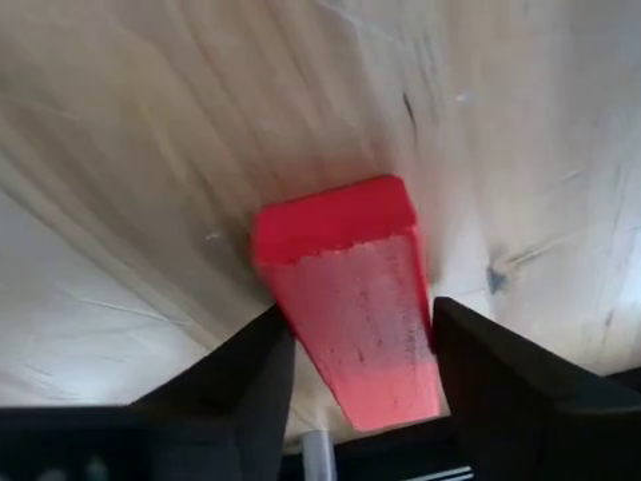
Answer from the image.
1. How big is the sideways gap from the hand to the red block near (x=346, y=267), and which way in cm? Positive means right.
-0.7
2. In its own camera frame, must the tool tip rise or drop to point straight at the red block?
up
